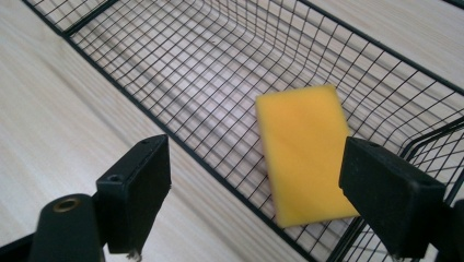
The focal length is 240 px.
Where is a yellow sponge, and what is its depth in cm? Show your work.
Position in the image: (302, 122)
Edge pixels: (297, 90), (319, 221)
Size in pixels = sqrt((319 - 297)^2 + (221 - 90)^2) = 133 px
Physical size: about 10.5 cm
Distance from the camera = focal length * physical size / size in pixels = 240 * 10.5 / 133 = 18.9 cm
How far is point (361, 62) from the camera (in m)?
0.25
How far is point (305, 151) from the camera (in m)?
0.18
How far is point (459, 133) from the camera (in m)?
0.22
